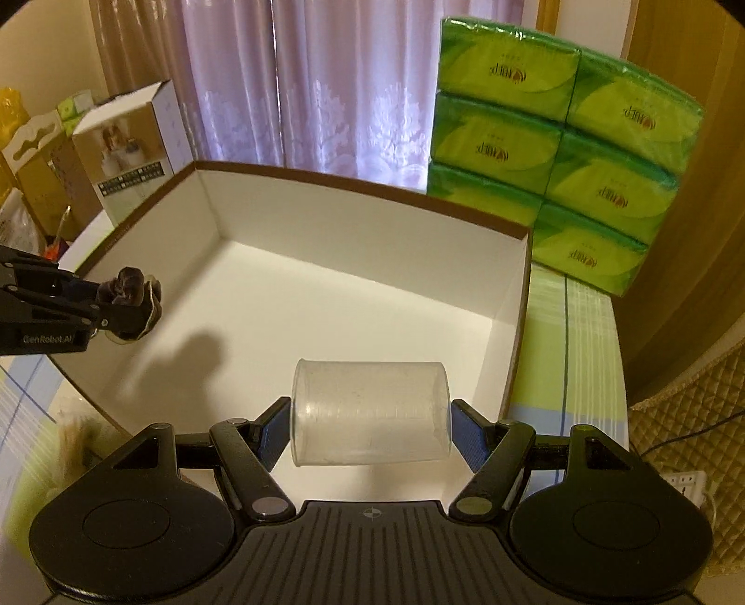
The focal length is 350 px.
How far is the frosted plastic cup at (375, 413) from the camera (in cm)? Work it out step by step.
True size ≈ 6.0 cm
Endpoints: (291, 413), (450, 413)
Size in the image = 450 - 291 = 159 px
Depth = focal length × true size / size in the image = 350 × 6.0 / 159 = 13.2 cm
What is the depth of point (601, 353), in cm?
30.2
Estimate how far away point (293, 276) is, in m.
0.360
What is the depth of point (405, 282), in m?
0.334
